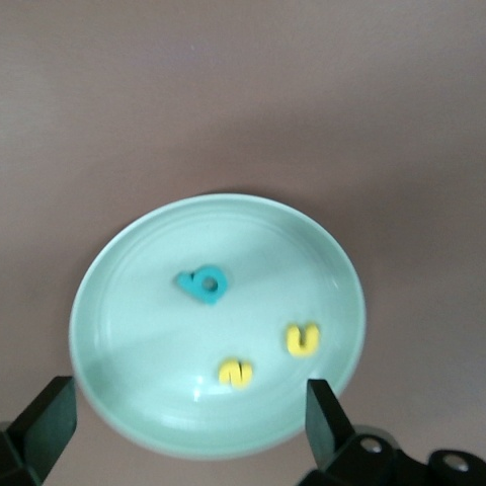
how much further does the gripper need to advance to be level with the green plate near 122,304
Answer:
11.0 cm
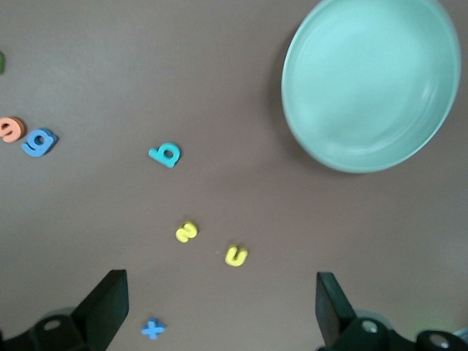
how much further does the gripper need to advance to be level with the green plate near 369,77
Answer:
21.9 cm
